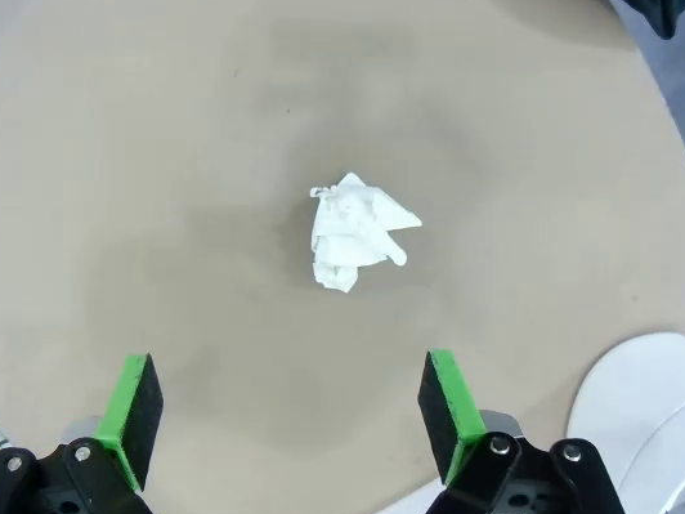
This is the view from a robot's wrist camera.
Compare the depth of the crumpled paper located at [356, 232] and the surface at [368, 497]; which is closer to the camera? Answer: The crumpled paper located at [356, 232]
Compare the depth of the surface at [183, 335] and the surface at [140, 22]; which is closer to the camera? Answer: The surface at [140, 22]
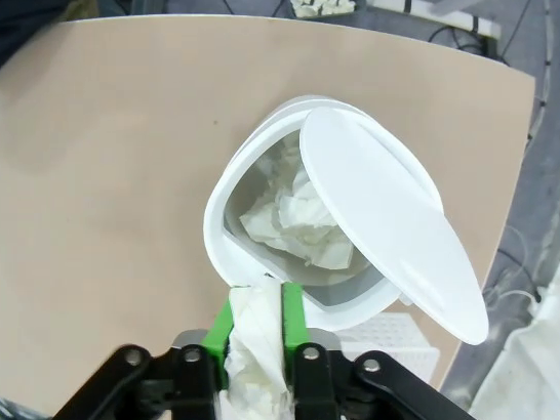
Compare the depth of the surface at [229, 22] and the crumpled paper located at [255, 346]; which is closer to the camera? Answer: The crumpled paper located at [255, 346]
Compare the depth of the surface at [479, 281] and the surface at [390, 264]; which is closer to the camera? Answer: The surface at [390, 264]
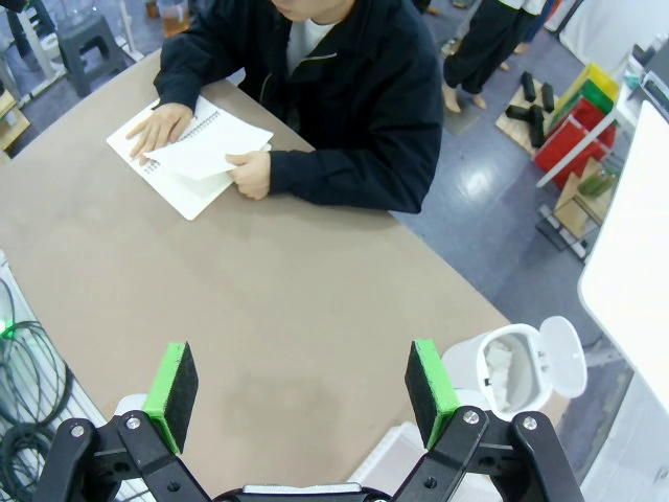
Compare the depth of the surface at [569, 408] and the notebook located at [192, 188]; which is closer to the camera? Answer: The notebook located at [192, 188]
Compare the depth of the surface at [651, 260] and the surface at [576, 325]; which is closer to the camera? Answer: The surface at [651, 260]
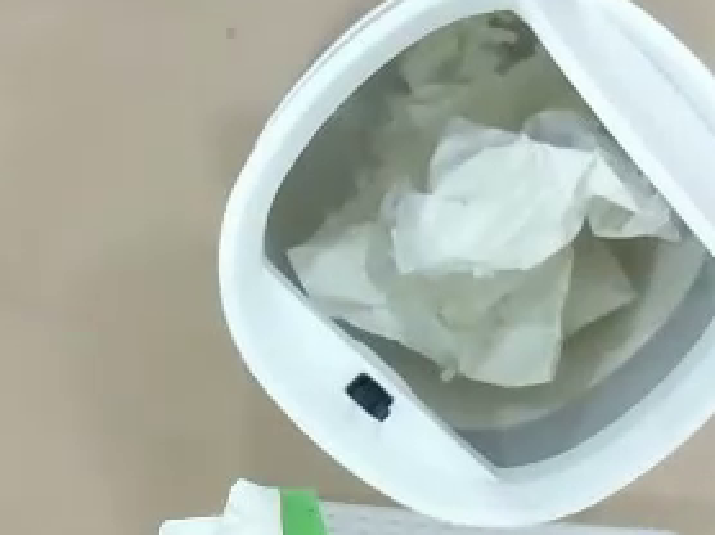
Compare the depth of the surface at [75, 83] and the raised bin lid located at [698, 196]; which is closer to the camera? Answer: The raised bin lid located at [698, 196]
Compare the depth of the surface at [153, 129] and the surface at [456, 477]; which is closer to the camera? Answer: The surface at [456, 477]
